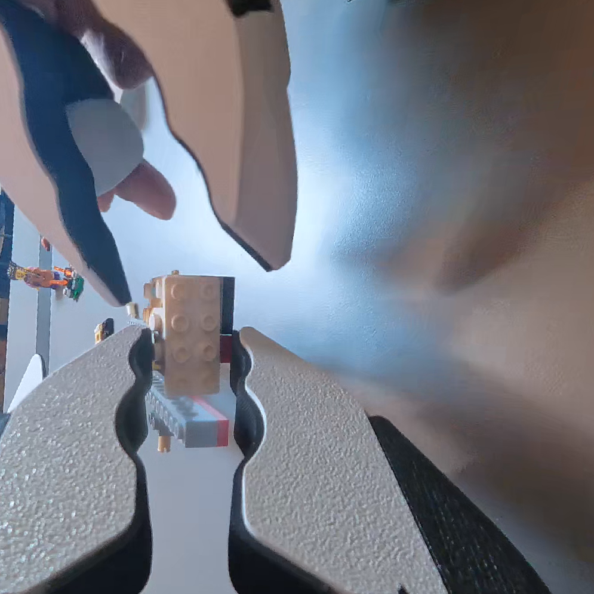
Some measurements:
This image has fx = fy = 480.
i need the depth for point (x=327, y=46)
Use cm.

19.9 cm.

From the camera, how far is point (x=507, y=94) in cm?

14.5 cm.

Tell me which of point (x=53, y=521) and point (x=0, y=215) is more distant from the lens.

Point (x=0, y=215).

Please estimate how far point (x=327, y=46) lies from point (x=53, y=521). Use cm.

18.9 cm.

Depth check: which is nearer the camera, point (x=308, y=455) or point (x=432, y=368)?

Point (x=308, y=455).

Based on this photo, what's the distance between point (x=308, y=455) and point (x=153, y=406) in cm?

7.8 cm.

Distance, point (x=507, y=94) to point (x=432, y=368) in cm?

7.1 cm.

